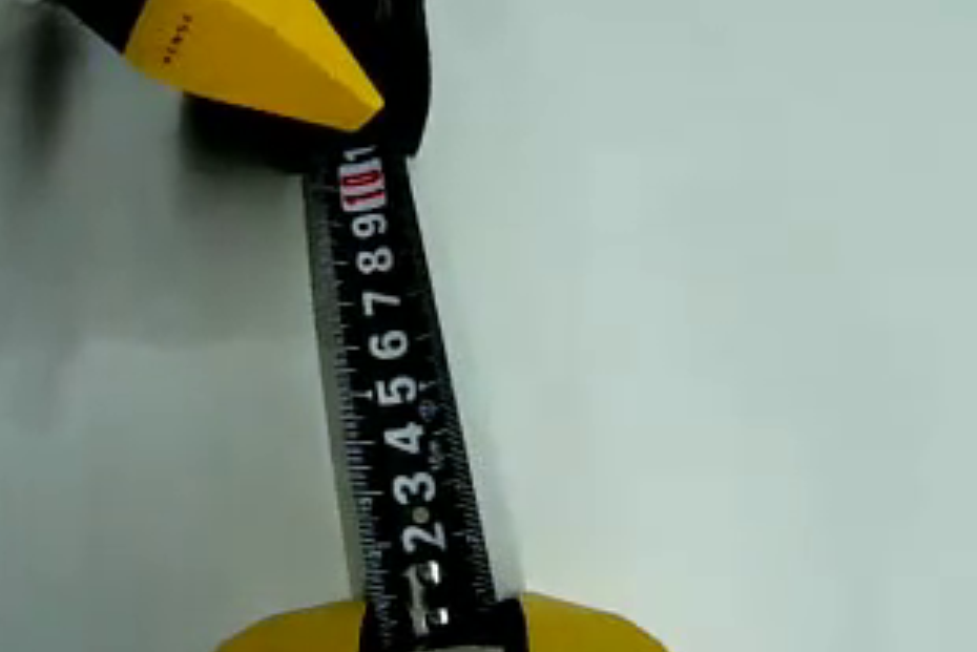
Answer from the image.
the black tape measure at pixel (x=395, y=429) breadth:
0.9 in
